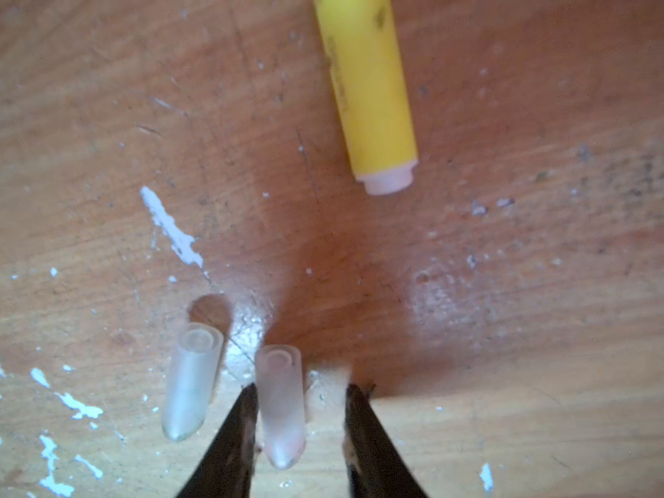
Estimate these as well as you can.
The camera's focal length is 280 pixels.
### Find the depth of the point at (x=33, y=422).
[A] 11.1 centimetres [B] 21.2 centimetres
[A]

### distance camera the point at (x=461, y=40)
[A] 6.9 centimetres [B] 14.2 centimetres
[A]

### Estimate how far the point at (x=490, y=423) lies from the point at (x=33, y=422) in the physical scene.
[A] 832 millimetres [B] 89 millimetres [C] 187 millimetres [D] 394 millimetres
[C]

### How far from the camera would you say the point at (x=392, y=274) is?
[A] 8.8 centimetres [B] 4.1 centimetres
[A]

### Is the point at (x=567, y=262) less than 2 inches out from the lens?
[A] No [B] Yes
[A]

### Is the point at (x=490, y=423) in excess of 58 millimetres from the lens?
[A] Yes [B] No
[A]

